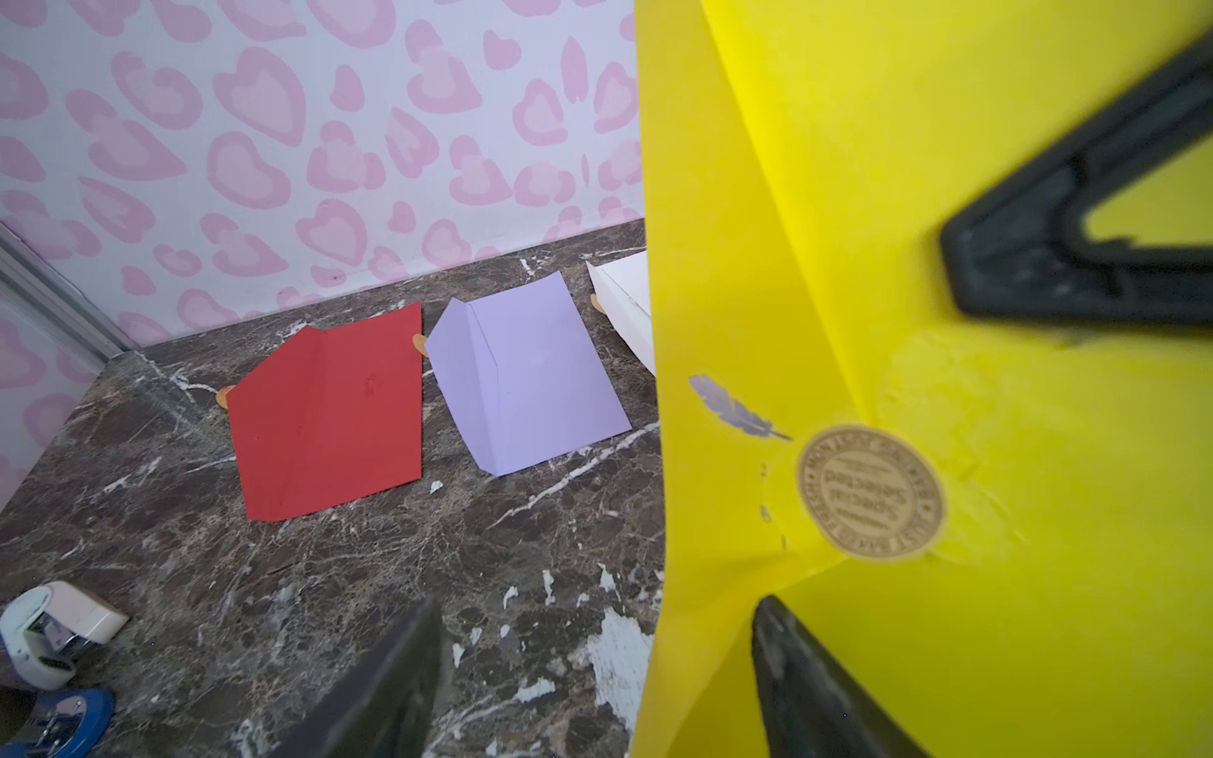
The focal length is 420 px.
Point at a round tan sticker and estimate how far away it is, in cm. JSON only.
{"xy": [869, 485], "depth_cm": 8.0}
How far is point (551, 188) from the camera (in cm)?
52.5
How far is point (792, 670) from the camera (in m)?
0.08
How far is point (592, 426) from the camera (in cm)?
34.4
